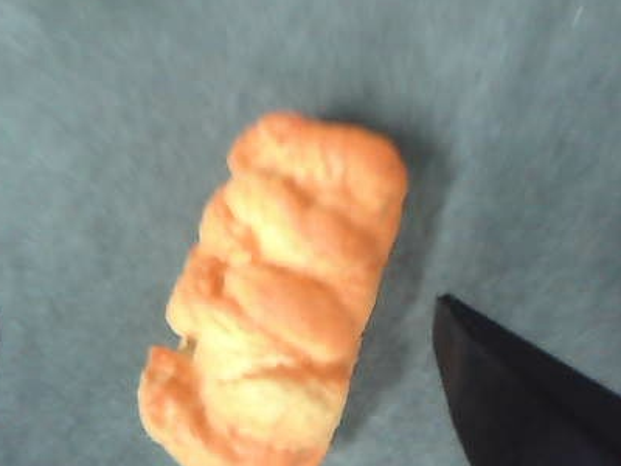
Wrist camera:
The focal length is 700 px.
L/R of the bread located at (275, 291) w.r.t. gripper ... right
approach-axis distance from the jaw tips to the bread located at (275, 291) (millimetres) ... 62
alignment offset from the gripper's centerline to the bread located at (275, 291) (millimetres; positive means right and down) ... 16, 33
